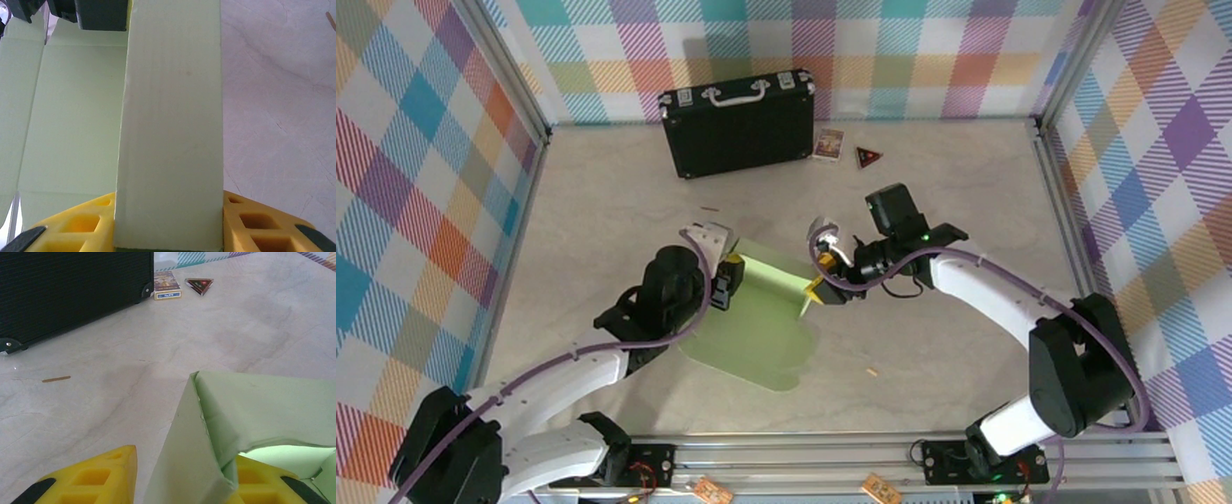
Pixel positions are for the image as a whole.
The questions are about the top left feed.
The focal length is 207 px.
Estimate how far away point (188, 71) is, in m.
0.08
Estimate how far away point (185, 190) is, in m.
0.07
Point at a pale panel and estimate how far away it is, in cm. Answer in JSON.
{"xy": [173, 131], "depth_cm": 7.5}
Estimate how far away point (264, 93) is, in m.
0.26
